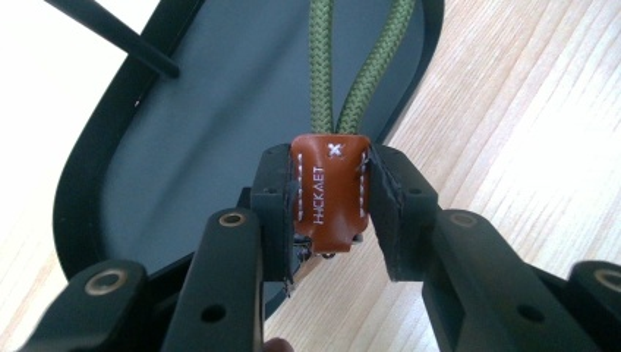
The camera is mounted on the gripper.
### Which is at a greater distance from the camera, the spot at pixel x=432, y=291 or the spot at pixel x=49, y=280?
the spot at pixel x=49, y=280

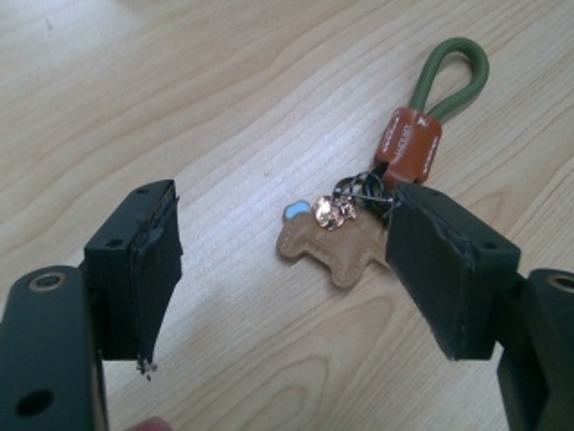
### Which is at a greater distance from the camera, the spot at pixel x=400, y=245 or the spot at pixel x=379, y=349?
the spot at pixel x=379, y=349

